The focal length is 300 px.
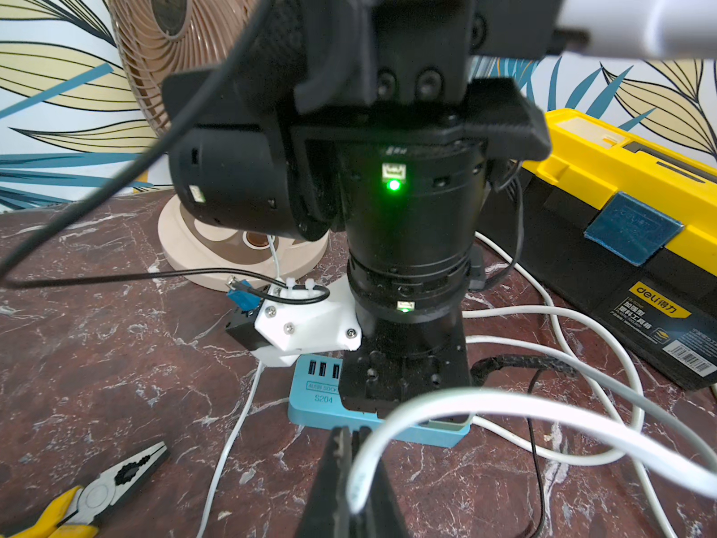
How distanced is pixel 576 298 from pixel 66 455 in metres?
0.573

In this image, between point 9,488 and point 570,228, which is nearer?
point 9,488

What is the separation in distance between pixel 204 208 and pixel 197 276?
0.235 meters

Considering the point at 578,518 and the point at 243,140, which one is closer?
the point at 243,140

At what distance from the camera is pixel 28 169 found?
36.8 centimetres

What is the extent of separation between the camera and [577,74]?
1.808ft

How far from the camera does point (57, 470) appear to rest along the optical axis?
0.697 ft

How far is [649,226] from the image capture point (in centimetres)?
33.6

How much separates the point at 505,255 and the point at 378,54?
46.9cm

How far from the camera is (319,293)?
0.179 metres

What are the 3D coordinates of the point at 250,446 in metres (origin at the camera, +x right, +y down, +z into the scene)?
(-0.090, 0.138, 0.248)

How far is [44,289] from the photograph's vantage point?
11.87 inches

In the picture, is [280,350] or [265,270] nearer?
[280,350]

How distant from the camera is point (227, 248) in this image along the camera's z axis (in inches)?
13.89

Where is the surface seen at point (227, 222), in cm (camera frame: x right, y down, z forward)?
(-6.0, -2.0, 13.5)

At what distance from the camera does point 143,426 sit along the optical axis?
0.242 metres

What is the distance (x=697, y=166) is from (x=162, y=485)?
649 mm
